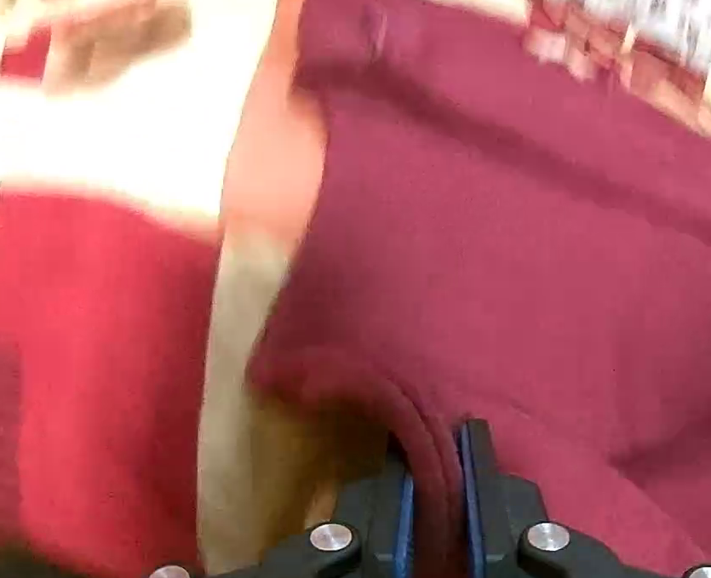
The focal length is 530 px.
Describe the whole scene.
A black gripper with blue-lined fingers pinches the edge of a large piece of maroon fabric. Behind it is a blurry surface with areas of red, orange, cream and beige. Part of a pattern in red, pink and white shows in the top right corner.
What's the length of the vector from the point located at [525, 240] to the spot at [701, 34]?
around 49.1 cm
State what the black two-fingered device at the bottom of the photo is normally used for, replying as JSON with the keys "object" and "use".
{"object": "gripper", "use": "grasping and holding objects"}
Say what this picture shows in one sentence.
A gripper is holding the edge of a maroon cloth above a blurred, multicoloured surface.
depth from camera for the spot at [312, 56]
around 27.9 cm
Depth reading at the spot at [36, 180]?
around 21.9 cm
